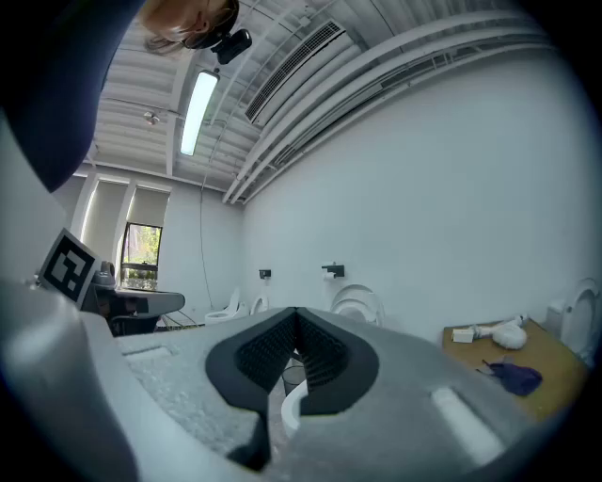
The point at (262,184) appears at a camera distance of 7.5 ft.
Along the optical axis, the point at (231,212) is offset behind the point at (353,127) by 5.4 ft.
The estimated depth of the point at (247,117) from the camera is 4.0 ft.
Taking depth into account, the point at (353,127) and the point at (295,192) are 3.2 ft apart.
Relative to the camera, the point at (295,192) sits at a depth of 5.7 ft.
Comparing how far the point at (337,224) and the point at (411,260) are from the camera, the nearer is the point at (411,260).
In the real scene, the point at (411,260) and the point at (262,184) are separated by 7.4 ft, point to point.
